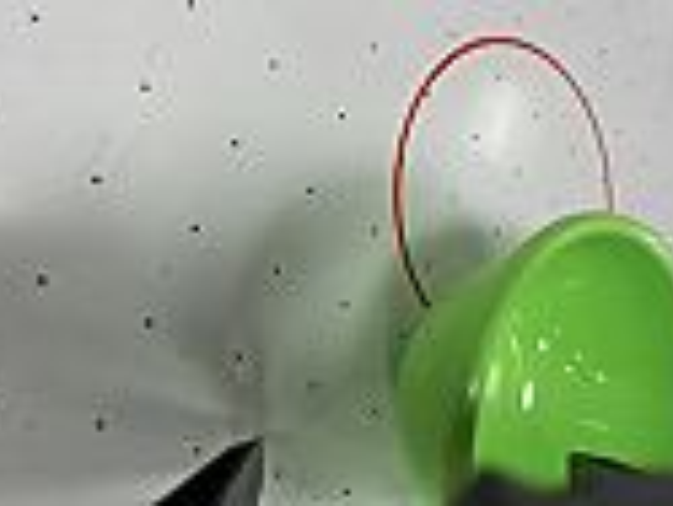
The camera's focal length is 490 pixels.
- estimated 3D distance, the bowl at <562, 363> to point <648, 83>: 155 mm
- camera depth of the bowl at <562, 363>: 168 mm
- farther of point <406, 61> and point <40, 174>: point <406, 61>
- camera range to point <309, 180>: 140 mm
- sensor-to-point <648, 83> distance: 236 mm
